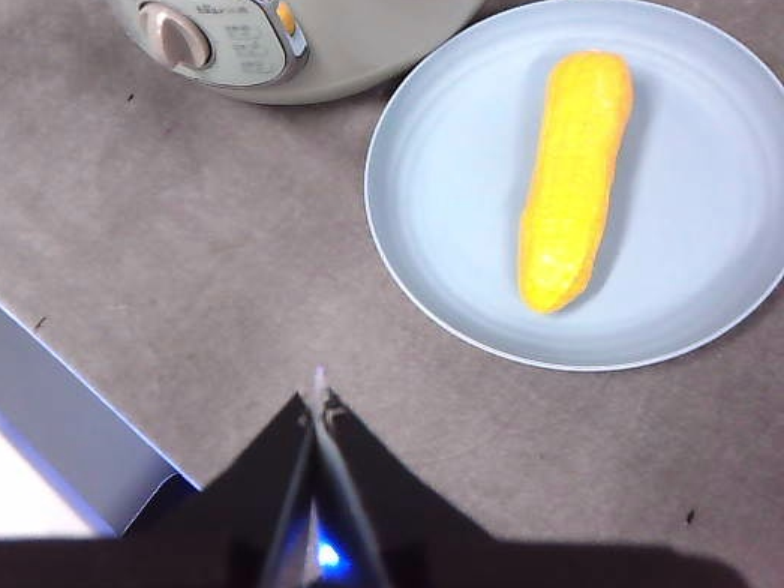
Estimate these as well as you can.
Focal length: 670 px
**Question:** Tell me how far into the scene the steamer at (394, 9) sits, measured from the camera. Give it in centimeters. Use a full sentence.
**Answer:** From the lens, the steamer at (394, 9) is about 33.1cm away.

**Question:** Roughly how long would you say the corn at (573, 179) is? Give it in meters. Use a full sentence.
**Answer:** Judging from the image, the corn at (573, 179) is about 0.129m long.

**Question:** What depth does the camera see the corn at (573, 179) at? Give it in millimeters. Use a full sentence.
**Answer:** The z-distance from the camera to the corn at (573, 179) is 312mm.

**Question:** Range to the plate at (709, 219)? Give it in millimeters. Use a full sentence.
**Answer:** The distance between the lens and the plate at (709, 219) is 319mm.

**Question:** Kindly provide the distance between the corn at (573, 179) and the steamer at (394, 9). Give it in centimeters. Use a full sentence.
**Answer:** The corn at (573, 179) and the steamer at (394, 9) sit about 11.8cm from each other.

